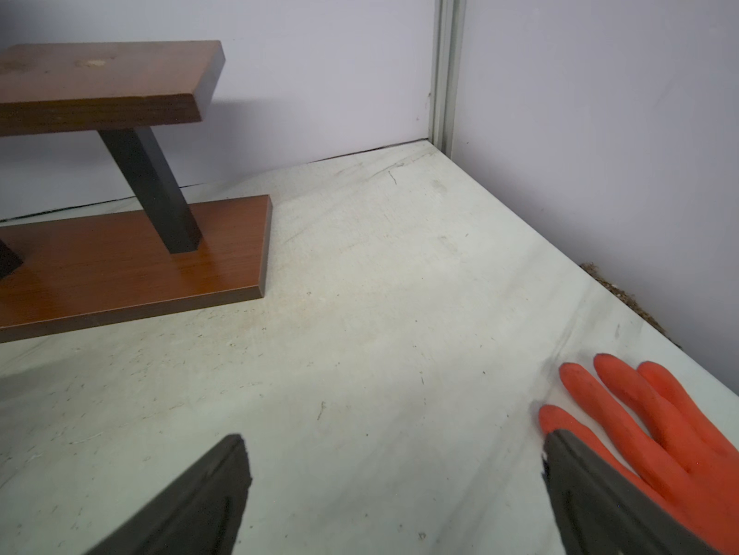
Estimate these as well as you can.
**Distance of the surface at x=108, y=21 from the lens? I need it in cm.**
around 33.9 cm

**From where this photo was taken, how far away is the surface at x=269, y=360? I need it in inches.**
around 9.8 in

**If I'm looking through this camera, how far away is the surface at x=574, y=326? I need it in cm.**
around 25.0 cm

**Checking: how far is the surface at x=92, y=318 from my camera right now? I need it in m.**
around 0.280 m

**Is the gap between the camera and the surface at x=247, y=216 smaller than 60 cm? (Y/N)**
Y

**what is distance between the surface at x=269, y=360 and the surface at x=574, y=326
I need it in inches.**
around 9.9 in

